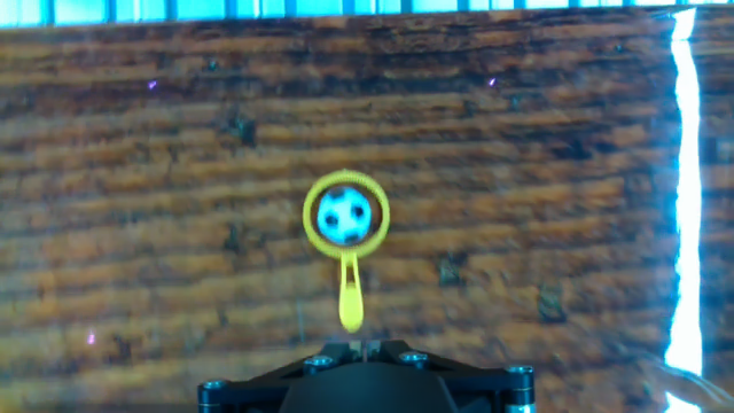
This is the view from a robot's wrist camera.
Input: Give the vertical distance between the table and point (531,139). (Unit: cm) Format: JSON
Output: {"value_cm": 0.0}
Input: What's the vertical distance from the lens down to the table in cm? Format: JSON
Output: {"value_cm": 36.5}
